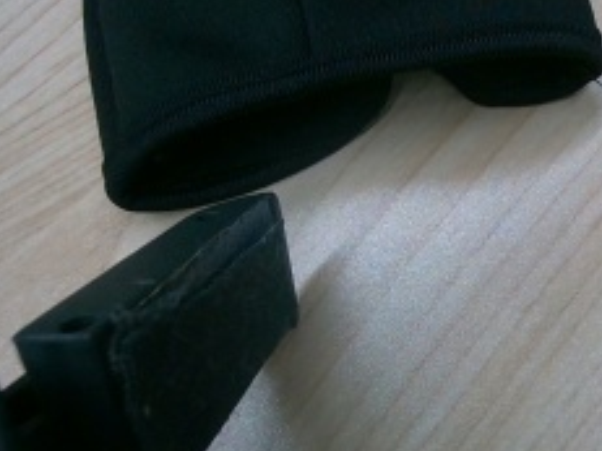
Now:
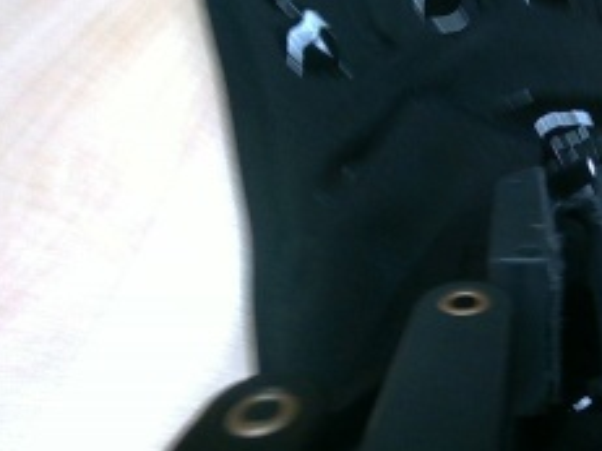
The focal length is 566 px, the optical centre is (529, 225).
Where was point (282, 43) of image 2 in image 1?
out of view
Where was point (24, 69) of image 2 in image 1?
out of view
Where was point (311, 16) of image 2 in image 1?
out of view
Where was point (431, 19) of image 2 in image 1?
out of view
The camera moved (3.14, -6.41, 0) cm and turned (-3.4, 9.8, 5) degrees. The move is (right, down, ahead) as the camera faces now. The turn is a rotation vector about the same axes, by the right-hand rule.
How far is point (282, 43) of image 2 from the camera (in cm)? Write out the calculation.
Same point in image 1: out of view, so can't triangulate
Depth by eye ≈ 11.8 cm
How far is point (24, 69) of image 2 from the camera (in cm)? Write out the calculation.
Same point in image 1: out of view, so can't triangulate
Depth by eye ≈ 12.4 cm
